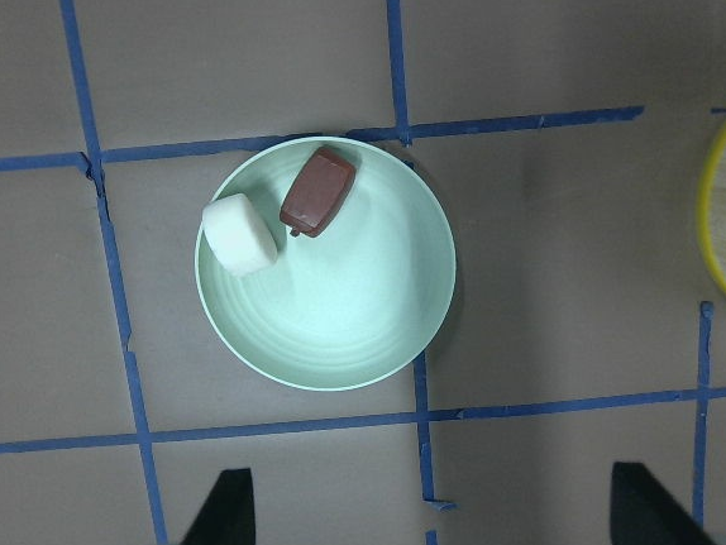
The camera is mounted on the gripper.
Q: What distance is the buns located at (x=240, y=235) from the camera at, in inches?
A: 16.5
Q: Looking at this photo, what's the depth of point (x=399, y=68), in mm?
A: 432
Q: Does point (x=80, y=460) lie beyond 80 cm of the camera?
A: nope
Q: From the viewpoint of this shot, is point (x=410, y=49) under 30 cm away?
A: nope
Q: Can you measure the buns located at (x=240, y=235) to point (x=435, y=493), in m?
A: 0.283
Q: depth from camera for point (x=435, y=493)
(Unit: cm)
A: 51.6
